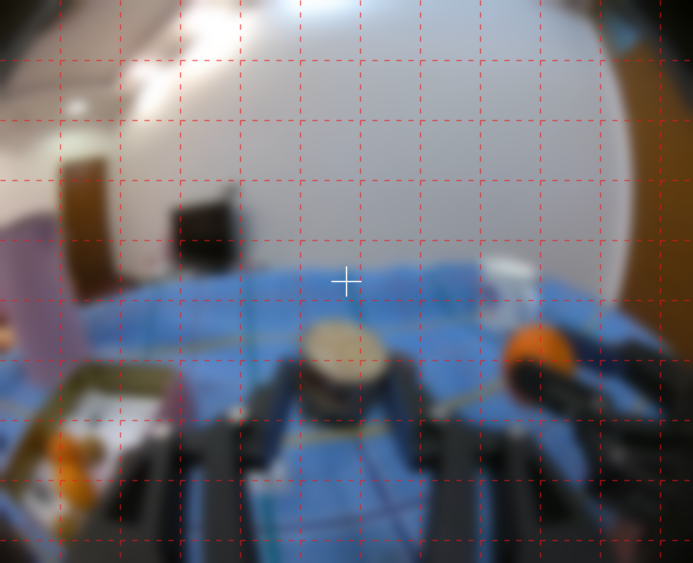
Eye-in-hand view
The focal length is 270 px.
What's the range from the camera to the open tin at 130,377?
About 20.3 centimetres.
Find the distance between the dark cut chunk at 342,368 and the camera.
About 9.9 centimetres.
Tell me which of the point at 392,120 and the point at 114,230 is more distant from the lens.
The point at 114,230.
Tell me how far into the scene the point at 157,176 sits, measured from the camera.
About 204.9 centimetres.
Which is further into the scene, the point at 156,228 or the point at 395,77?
The point at 156,228.
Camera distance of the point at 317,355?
About 10.1 centimetres.
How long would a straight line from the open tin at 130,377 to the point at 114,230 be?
About 431.8 centimetres.
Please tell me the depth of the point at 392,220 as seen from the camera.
About 131.4 centimetres.
